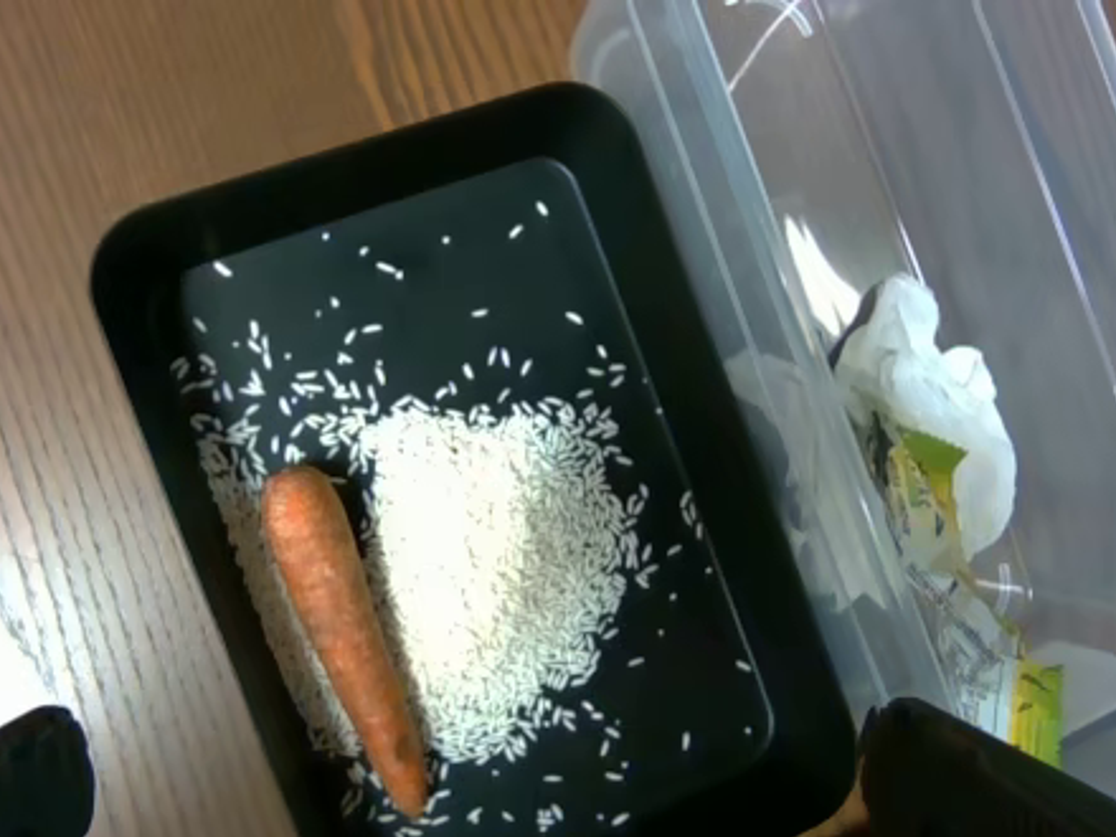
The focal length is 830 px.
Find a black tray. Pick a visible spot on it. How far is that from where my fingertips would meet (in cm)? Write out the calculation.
Where the fingertips would meet: pixel (462, 749), depth ~ 9.5 cm
Black tray: pixel (455, 176), depth ~ 30.5 cm
Ahead = object depth - fingertip depth = 30.5 - 9.5 = 21.0 cm
Right of the fingertips ~ -0.5 cm
Down from the fingertips ~ -13.8 cm
Straight-line distance = sqrt(ahead**2 + right**2 + down**2) = sqrt(21.0**2 + (-0.5)**2 + (-13.8)**2) = 25.1 cm
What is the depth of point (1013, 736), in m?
0.210
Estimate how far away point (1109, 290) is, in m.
0.276
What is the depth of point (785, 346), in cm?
24.0
